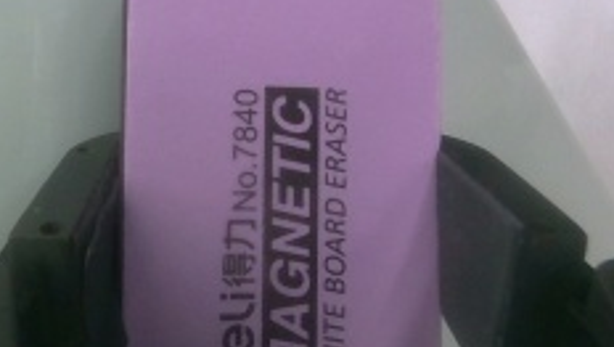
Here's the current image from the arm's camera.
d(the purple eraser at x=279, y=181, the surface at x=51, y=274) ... 32 millimeters
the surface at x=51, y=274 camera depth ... 62 millimeters
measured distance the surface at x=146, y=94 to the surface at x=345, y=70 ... 28 millimeters
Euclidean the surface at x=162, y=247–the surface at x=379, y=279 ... 30 millimeters
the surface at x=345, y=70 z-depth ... 83 millimeters
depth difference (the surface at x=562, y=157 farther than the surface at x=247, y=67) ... 264 millimeters
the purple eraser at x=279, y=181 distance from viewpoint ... 80 millimeters
